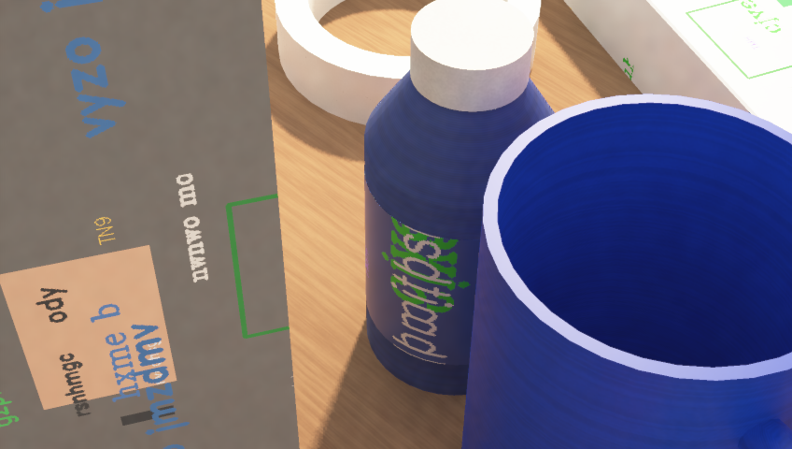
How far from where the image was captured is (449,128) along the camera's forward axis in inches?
11.72

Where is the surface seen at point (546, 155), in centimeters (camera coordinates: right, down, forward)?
(3.5, -1.6, 27.8)

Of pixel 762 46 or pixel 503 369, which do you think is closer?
pixel 503 369

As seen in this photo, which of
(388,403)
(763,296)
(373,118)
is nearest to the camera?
(763,296)

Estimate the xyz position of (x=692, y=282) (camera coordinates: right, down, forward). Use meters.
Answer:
(0.077, 0.015, 0.316)

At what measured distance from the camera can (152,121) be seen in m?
0.163

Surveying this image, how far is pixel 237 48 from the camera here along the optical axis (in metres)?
0.158

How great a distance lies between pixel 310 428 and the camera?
1.152 ft

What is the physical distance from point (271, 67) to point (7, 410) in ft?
0.928

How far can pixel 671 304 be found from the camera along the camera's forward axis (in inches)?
12.79

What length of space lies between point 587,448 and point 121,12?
0.143 meters

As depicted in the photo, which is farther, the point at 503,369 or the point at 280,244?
the point at 503,369

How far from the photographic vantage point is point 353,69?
1.399ft

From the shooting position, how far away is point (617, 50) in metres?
0.463

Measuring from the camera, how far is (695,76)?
1.367 ft

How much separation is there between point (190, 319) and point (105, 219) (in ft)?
0.090

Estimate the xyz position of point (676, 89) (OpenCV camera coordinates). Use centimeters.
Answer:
(10.0, -4.8, 43.1)

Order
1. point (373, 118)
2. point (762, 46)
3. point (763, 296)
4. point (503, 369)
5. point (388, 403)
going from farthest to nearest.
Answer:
point (762, 46) > point (388, 403) > point (373, 118) > point (763, 296) > point (503, 369)

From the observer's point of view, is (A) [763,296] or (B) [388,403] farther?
(B) [388,403]

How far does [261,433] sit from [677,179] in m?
0.128

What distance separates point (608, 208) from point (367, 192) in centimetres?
6.5

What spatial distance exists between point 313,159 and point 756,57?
156 millimetres

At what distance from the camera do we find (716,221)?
29.8 centimetres
